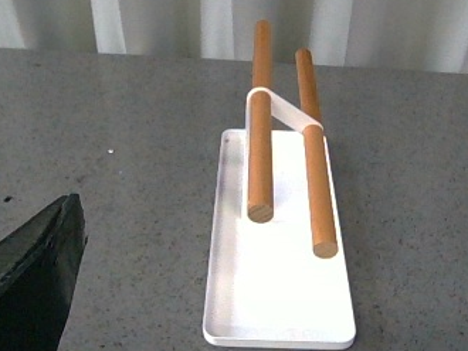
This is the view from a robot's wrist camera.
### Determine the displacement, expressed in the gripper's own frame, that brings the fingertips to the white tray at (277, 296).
0.3 in right; 10.4 in down; 8.3 in forward

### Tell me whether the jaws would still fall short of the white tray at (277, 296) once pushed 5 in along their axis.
Yes

